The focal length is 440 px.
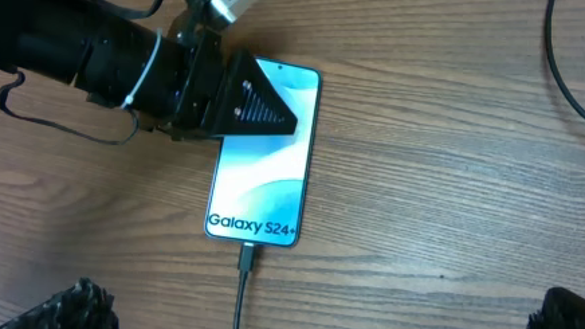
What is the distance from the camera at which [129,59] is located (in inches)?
11.20

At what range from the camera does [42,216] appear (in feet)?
1.516

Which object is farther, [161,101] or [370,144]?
[370,144]

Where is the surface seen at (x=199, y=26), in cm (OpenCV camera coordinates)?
(-7.0, -10.5, 33.2)

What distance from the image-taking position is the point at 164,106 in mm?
304

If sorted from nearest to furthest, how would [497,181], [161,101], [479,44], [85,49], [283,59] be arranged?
[85,49] < [161,101] < [497,181] < [479,44] < [283,59]

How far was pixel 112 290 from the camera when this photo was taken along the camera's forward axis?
415 millimetres

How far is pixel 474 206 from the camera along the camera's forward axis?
0.326m

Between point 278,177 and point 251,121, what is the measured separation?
0.063m

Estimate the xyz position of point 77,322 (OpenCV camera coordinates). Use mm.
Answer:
(-40, 30, 86)

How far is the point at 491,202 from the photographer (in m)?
0.322

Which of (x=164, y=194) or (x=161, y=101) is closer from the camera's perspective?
(x=161, y=101)

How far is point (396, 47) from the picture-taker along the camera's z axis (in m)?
0.377

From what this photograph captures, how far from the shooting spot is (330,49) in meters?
0.399

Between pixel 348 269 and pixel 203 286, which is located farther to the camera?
pixel 203 286

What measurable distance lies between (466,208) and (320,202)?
0.386 feet

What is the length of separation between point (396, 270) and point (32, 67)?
28.2cm

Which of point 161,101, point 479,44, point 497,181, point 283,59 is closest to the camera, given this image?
point 161,101

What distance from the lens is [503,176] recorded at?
323mm

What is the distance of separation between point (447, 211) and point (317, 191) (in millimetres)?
108

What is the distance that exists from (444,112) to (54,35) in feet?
0.920

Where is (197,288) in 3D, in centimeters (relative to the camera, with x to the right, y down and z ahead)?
(-8.0, 10.6, 38.8)

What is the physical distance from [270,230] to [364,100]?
5.39 inches
